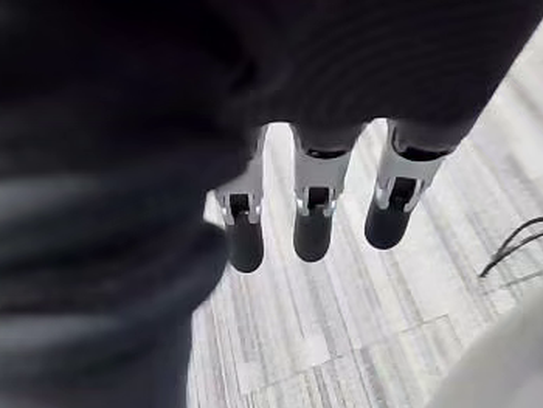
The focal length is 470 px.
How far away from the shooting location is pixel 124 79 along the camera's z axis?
1.89 inches

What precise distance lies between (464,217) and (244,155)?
0.608 metres

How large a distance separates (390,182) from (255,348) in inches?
22.42

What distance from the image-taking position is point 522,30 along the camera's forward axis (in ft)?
0.250

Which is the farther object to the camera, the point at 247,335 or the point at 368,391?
the point at 247,335

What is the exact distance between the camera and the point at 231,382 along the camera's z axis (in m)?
0.657

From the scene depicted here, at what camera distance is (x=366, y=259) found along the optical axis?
661mm

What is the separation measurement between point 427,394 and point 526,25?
525 millimetres

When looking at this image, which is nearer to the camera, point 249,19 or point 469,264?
point 249,19

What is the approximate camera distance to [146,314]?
0.187 ft

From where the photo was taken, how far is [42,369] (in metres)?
0.053

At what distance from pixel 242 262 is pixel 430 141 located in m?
0.091

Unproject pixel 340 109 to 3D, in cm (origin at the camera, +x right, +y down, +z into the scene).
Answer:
(1.2, -1.6, 8.5)

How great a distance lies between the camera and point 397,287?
2.010 ft

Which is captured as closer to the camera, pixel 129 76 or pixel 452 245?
pixel 129 76

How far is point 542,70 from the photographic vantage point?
69.1cm

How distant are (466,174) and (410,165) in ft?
1.875

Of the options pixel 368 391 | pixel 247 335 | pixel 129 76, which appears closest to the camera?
pixel 129 76

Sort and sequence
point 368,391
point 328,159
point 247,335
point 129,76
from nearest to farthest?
1. point 129,76
2. point 328,159
3. point 368,391
4. point 247,335

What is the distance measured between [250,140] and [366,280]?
0.596 metres

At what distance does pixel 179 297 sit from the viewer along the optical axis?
0.061 m

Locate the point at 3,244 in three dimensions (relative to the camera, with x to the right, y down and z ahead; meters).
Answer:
(-0.028, 0.004, 0.049)

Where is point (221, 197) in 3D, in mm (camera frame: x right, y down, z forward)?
(-15, -1, 142)
